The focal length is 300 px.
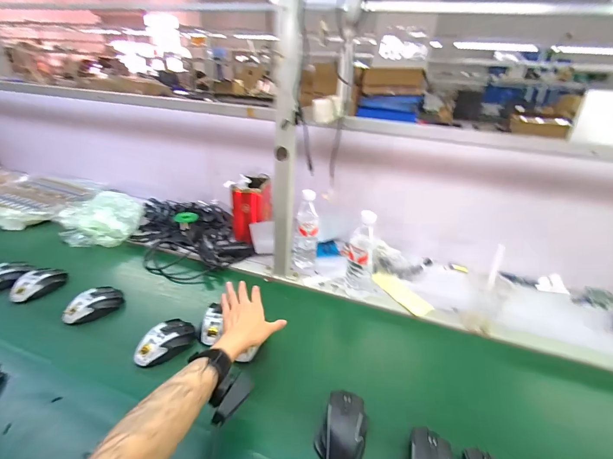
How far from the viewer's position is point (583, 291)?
0.85 m

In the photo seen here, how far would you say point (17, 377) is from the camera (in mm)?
532

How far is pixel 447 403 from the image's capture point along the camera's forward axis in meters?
0.73

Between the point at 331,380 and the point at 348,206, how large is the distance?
520mm

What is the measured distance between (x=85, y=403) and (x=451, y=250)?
96.2 cm

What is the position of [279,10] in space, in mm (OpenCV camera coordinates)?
(-50, -413, 572)

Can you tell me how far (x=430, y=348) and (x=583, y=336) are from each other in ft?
1.39

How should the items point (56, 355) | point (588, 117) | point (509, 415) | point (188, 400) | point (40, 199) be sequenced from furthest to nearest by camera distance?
1. point (40, 199)
2. point (588, 117)
3. point (509, 415)
4. point (56, 355)
5. point (188, 400)

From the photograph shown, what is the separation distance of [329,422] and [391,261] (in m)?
0.50

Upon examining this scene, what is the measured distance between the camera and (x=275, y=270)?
83.6 cm

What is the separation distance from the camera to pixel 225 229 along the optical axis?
104.0 centimetres

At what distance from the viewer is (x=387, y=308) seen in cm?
75.5

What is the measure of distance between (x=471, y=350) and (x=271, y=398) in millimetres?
507

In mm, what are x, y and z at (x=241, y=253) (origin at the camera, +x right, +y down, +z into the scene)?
(-194, 71, 909)

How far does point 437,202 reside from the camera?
92.6cm

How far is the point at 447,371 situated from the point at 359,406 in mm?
357

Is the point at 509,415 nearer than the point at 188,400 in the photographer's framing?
No

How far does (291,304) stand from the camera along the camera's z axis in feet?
2.69

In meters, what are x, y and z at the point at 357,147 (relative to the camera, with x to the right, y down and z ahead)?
(0.154, -0.250, 0.920)

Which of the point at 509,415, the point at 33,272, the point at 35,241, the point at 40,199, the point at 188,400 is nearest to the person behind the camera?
the point at 188,400

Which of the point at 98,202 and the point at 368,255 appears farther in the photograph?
the point at 98,202

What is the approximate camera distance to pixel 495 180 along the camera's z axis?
872 millimetres

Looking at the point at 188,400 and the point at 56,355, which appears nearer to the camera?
the point at 188,400
